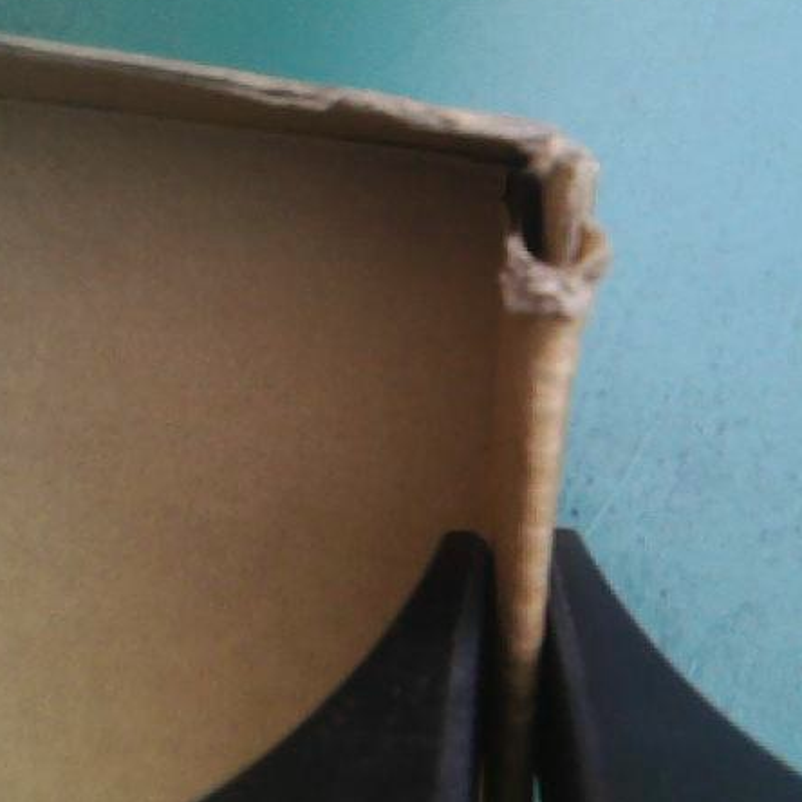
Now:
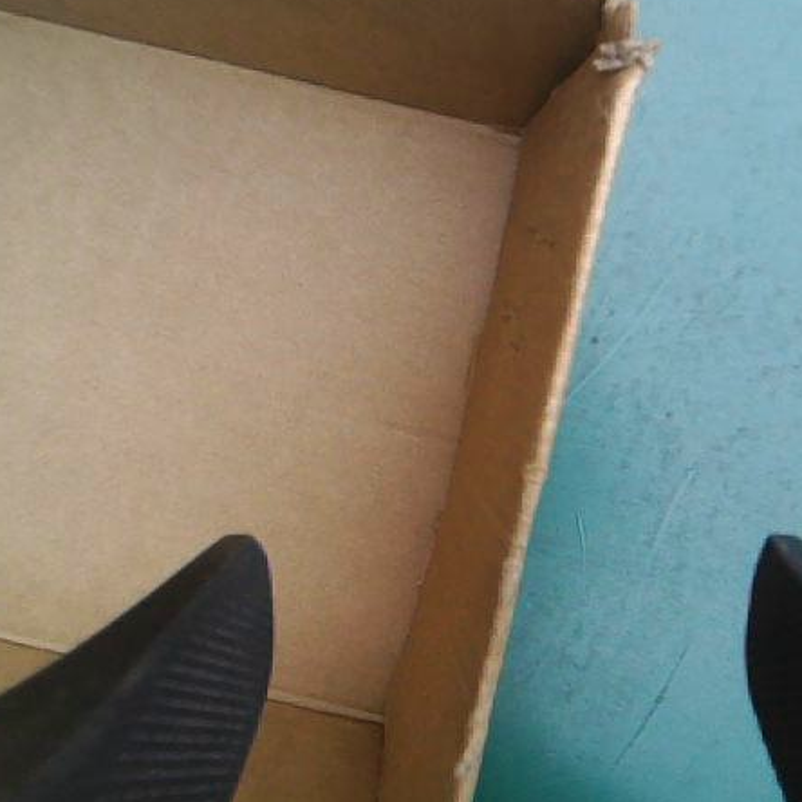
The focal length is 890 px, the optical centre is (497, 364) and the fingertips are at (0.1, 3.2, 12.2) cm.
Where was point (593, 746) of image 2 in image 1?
out of view
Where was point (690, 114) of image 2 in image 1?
[653, 265]
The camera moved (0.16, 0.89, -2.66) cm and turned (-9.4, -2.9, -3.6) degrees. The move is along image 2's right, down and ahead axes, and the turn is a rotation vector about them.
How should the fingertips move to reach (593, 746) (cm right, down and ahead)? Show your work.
Same point in image 1: out of view, so can't triangulate
Depth ~ 26.2 cm
Right of the camera = (x - centre x) * depth / focal length = (593 - 497) * 26.2 / 890 = 2.8 cm
Down from the camera = (y - centre y) * depth / focal length = (746 - 364) * 26.2 / 890 = 11.2 cm
From the fingertips = (right, down, depth) - fingertips = (2.8, 11.2, 26.2) - (0.1, 3.2, 12.2) = (2.7, 8.0, 14.0) cm
Is that point where the fingertips would close? no
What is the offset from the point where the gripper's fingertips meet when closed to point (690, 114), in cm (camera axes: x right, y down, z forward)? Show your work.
Same point in image 1: (653, 265)
Lens distortion: small
Without the rotation = (653, 265) rotated by (9.4, 2.9, 3.6) degrees = (717, 123)
Shift in x = 717 - 690 = 27 px
Pixels from centre = 717 - 497 = 220 px
Depth = (focal length * move right - pixels from centre * move ahead) / shift = (890 * 0.16 - 220 * (-2.66)) / 27 = (142.4 - (-585.2)) / 27 = 727.6 / 27 = 26.9 cm
Right of the camera = (x - centre x) * depth / focal length = (690 - 497) * 26.9 / 890 = 5.8 cm
Down from the camera = (y - centre y) * depth / focal length = (114 - 364) * 26.9 / 890 = -7.6 cm
From the fingertips = (right, down, depth) - fingertips = (5.8, -7.6, 26.9) - (0.1, 3.2, 12.2) = (5.7, -10.8, 14.7) cm
Is that point where the fingertips would close? no
